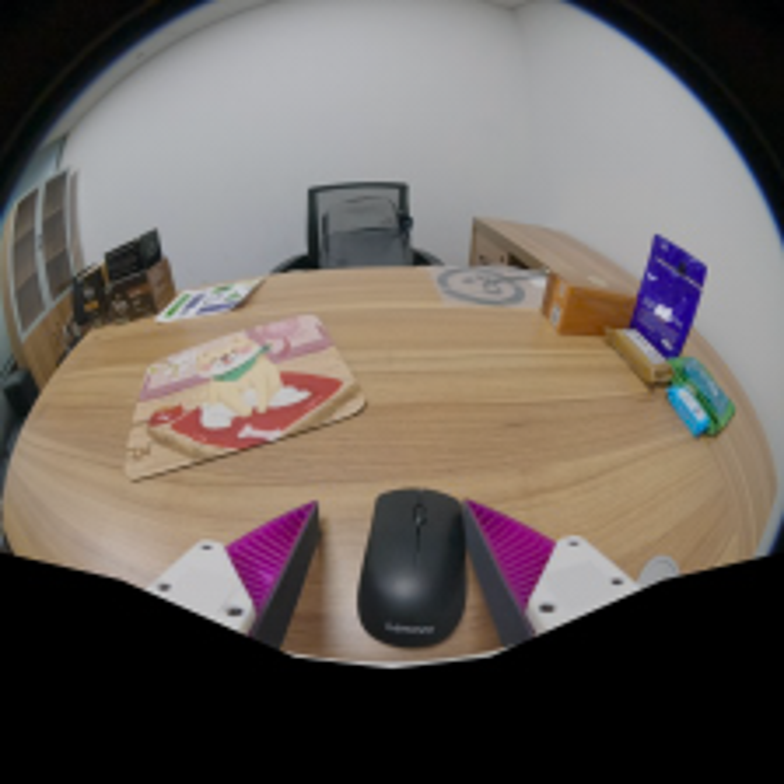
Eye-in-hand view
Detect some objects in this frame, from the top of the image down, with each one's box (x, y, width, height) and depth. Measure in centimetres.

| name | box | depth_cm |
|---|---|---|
| black office chair | [273, 182, 168, 91] | 102.1 |
| wooden cabinet | [469, 217, 168, 119] | 35.3 |
| cartoon dog mouse pad | [126, 315, 238, 165] | 30.1 |
| small yellow box | [606, 329, 66, 56] | 31.4 |

